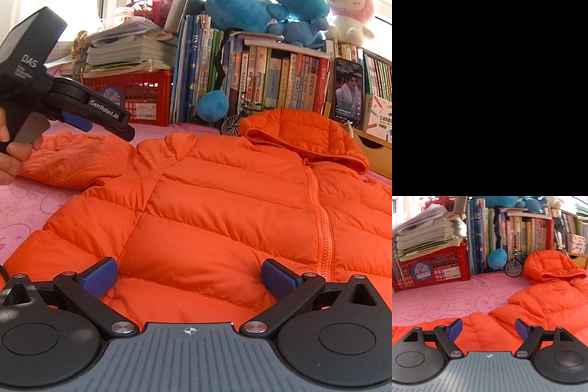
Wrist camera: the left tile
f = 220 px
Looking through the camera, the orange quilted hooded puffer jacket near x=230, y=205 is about 0.192 m away.
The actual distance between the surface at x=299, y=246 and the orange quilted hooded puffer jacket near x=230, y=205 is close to 0.068 m.
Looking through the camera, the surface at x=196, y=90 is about 0.485 m away.
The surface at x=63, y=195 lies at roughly 0.230 m from the camera.
